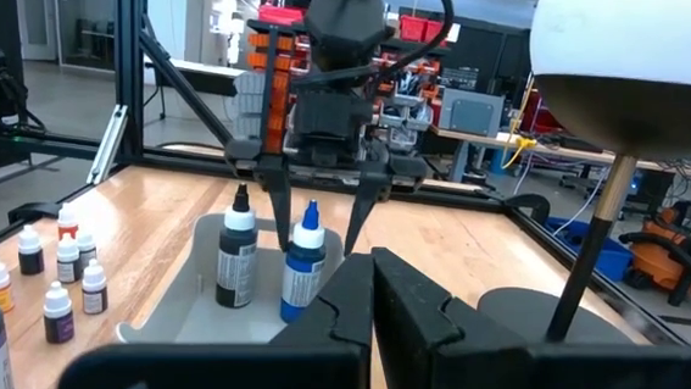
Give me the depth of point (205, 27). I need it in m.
The depth is 4.539 meters.
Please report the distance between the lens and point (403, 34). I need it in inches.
Looks like 85.2 inches.
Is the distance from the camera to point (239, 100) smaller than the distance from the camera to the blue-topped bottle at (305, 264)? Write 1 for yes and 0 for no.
0
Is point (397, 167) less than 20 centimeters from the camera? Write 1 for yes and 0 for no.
0
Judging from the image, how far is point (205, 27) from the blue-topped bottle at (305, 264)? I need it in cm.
About 491.9 centimeters, straight-line.
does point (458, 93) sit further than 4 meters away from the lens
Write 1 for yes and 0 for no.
0
